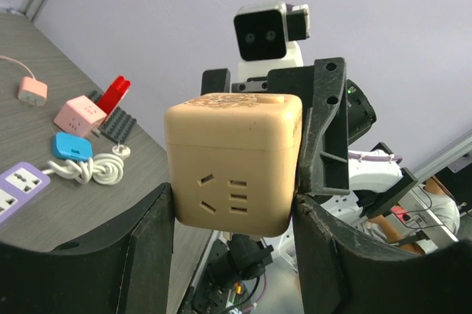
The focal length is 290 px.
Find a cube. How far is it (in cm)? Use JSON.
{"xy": [80, 116], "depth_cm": 54.7}
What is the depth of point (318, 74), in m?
0.207
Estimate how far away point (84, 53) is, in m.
0.780
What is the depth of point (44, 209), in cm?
43.3
